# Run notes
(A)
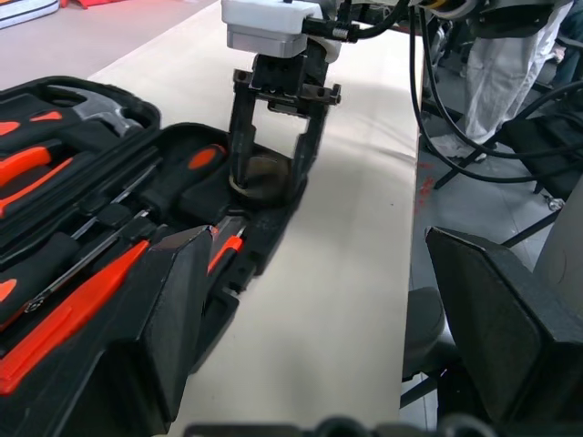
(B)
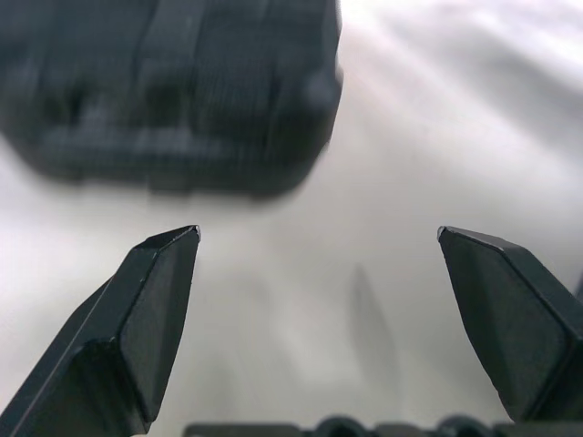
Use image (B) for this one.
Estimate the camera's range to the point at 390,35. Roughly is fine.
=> About 24 cm.
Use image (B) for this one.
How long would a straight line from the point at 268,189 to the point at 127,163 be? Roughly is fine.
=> I'd say 6 cm.
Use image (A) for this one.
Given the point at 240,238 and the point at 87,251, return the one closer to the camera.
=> The point at 87,251 is nearer the lens.
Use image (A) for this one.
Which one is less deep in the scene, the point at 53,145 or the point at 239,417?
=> The closer one is the point at 239,417.
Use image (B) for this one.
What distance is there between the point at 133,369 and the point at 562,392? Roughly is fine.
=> Roughly 7 cm in a straight line.
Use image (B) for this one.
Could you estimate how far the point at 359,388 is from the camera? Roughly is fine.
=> That's 12 cm.
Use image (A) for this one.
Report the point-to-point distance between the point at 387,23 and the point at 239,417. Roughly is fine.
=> I get 24 cm.
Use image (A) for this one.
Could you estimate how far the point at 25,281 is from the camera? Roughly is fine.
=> Somewhere near 19 cm.
